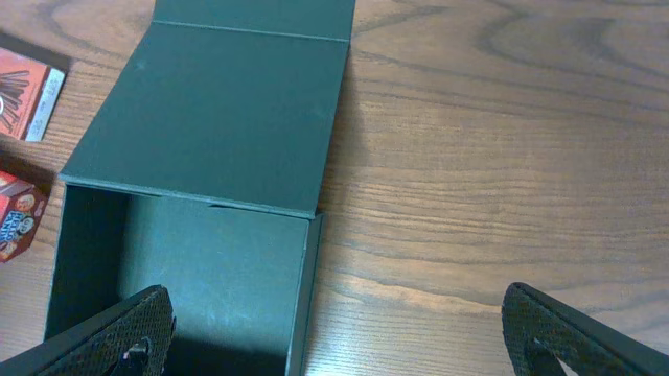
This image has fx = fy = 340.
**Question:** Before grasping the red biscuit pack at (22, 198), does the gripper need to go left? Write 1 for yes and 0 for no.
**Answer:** 1

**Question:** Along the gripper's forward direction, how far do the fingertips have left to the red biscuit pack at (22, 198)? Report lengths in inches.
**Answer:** 8.3

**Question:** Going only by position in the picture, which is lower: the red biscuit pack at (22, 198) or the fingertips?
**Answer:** the fingertips

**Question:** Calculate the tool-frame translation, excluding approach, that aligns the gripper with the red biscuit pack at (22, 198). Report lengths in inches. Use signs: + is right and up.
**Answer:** -11.6, -2.9

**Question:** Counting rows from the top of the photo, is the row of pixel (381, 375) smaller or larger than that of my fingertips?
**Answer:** larger

